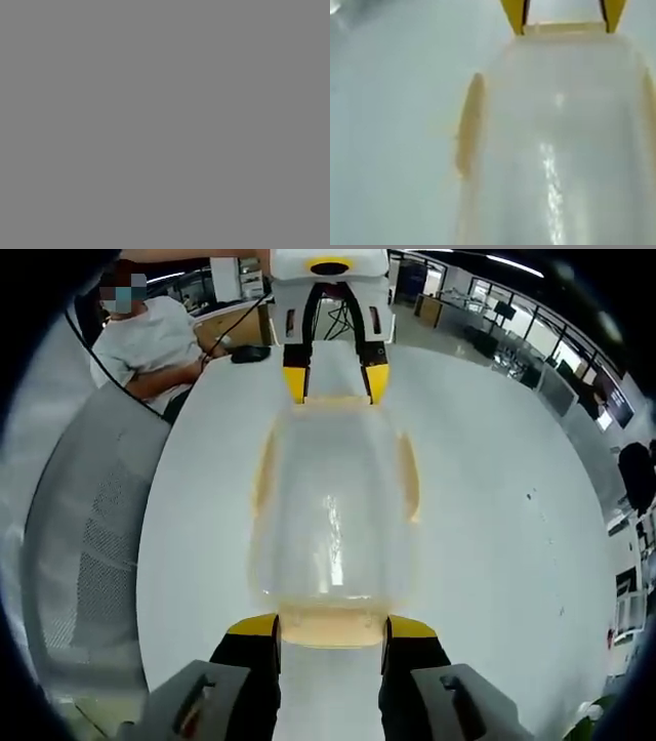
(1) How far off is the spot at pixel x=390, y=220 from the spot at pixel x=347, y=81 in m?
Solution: ~0.270 metres
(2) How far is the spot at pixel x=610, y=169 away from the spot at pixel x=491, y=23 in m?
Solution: ~0.255 metres
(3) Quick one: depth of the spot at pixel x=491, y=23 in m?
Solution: ~0.348 metres
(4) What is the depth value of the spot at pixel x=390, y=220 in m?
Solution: ~0.240 metres
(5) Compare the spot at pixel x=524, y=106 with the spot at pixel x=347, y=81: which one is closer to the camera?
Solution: the spot at pixel x=524, y=106
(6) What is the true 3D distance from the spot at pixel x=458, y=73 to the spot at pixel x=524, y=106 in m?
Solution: ~0.122 metres
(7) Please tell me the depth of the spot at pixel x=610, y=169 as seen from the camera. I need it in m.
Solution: ~0.175 metres
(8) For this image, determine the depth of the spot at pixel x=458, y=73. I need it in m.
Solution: ~0.312 metres
